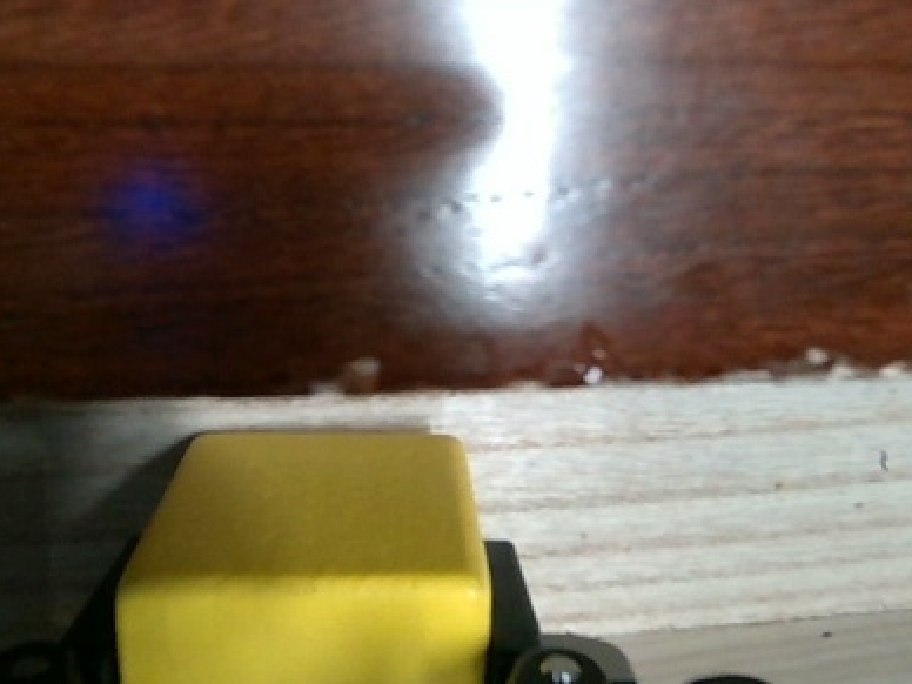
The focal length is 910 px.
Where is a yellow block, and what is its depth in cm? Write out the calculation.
Location: (304, 602)
Opposite edges: (118, 627), (487, 627)
Span in the image = 487 - 118 = 369 px
Actual span ≈ 4.8 cm
Distance from the camera = focal length × actual span / span in the image = 910 × 4.8 / 369 = 11.8 cm
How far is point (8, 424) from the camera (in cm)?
16.4
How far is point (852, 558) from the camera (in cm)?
20.1
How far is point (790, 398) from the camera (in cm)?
19.2
